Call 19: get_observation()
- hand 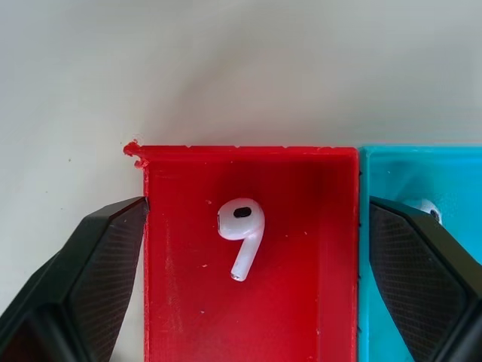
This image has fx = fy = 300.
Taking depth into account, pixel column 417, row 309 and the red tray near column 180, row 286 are 0.08 metres apart.
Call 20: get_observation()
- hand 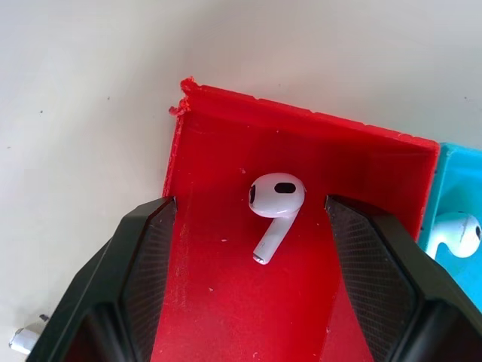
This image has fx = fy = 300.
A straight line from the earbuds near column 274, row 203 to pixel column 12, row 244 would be 0.09 metres long.
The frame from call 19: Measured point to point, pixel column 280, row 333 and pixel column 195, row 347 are 0.04 metres apart.
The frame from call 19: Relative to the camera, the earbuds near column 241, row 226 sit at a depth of 0.10 metres.
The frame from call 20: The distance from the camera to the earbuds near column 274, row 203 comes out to 0.10 metres.
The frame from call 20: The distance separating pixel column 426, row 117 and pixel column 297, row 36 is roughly 0.06 metres.
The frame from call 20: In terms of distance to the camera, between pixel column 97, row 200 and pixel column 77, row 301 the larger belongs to pixel column 97, row 200.
